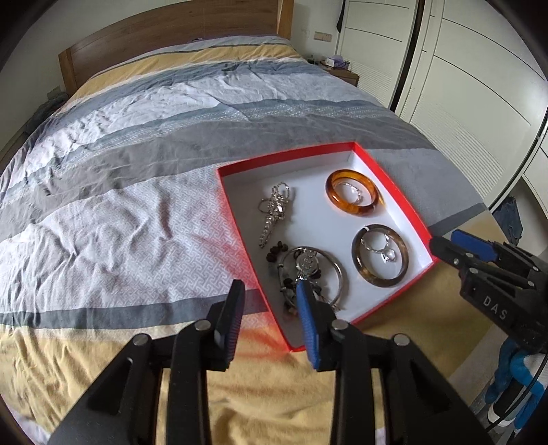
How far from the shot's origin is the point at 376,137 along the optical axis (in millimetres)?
375

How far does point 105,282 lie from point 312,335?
23.0 cm

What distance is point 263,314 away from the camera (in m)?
0.181

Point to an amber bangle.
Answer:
(354, 196)

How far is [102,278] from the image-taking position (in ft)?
0.590

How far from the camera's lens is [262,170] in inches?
10.14

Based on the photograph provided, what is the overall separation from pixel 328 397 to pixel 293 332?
0.238 feet

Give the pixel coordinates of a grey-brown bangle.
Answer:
(380, 255)

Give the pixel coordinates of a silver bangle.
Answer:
[313,274]

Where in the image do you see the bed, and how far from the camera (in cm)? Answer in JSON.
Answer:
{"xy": [136, 205], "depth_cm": 24.1}

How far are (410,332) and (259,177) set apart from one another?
0.835ft

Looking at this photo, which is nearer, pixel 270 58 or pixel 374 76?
pixel 270 58

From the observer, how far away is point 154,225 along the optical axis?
226mm

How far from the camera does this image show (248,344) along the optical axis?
16.4 centimetres

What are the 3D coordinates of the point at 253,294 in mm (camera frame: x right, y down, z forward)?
(-16, 60, 190)

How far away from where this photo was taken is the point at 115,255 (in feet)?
0.655

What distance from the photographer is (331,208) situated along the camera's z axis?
253 mm

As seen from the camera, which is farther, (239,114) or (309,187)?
(239,114)

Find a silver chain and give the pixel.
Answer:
[274,208]

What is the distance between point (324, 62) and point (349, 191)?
1.762 metres

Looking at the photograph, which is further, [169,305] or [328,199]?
[328,199]

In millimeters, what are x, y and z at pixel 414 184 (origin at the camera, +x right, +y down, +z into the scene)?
(246, -79, 294)

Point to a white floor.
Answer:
(532, 230)
